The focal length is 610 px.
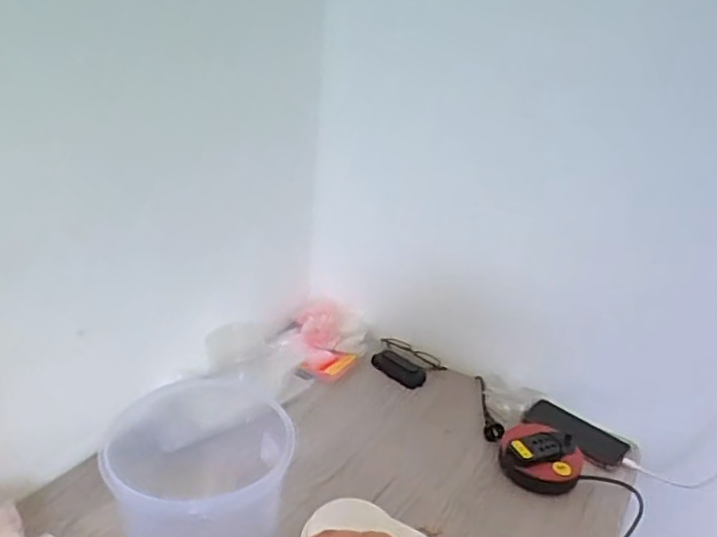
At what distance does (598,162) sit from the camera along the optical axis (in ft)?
2.05

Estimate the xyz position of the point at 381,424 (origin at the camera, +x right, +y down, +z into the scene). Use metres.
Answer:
(0.039, 0.272, 1.053)

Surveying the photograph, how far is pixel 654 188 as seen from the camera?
2.212ft

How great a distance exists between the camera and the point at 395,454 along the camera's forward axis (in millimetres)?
996

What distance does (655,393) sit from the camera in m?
0.98

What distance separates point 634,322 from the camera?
0.91 m

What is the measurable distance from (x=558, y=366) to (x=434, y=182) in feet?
1.48

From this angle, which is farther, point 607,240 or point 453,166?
point 607,240

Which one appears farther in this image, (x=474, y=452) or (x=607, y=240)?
(x=474, y=452)

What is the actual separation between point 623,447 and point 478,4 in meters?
0.91

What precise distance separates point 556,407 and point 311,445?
0.45 meters

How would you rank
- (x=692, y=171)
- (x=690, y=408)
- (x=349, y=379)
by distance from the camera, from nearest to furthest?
(x=692, y=171), (x=690, y=408), (x=349, y=379)

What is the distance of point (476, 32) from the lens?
1.299 feet

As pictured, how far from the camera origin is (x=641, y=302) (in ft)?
2.88

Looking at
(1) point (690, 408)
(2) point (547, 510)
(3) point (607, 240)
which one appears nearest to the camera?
(3) point (607, 240)

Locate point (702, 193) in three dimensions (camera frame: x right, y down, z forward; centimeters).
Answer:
(39.0, -8.5, 69.6)

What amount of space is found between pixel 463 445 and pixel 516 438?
0.11 m

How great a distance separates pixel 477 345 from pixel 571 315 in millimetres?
207

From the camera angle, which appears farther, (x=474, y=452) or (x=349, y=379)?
(x=349, y=379)

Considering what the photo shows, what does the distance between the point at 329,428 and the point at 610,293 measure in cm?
49.4

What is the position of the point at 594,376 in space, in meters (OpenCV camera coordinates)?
(0.390, 0.178, 1.008)

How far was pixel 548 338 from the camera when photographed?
3.268 feet

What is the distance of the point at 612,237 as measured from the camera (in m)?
0.77
